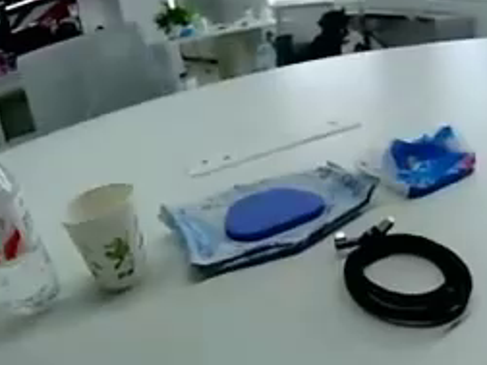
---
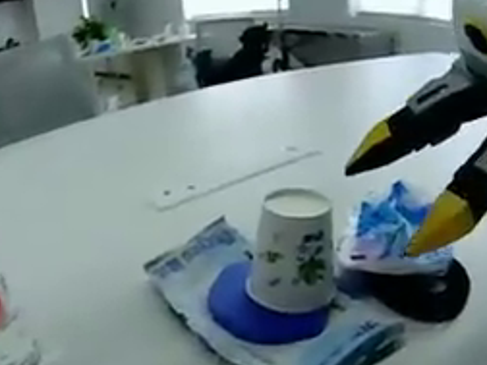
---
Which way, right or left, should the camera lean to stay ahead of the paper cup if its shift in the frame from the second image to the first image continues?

left

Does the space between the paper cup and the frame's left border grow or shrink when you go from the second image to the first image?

shrink

